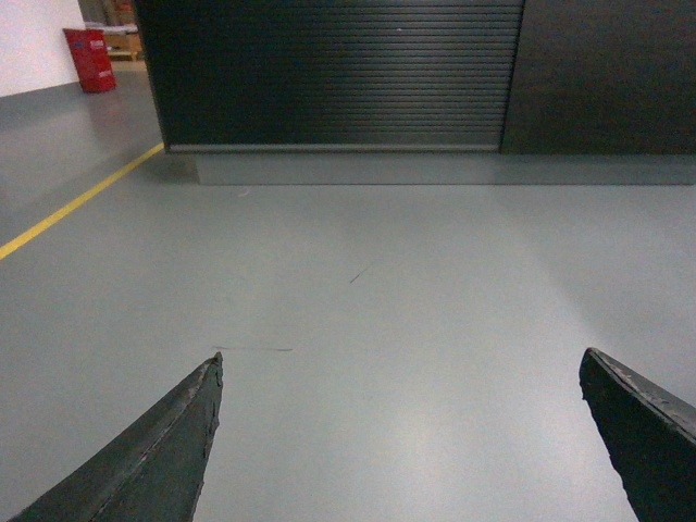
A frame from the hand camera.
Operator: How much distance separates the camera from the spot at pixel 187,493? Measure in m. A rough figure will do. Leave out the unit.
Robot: 0.09
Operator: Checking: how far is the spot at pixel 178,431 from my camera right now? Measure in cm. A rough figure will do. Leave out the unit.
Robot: 8
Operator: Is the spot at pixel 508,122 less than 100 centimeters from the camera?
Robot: no
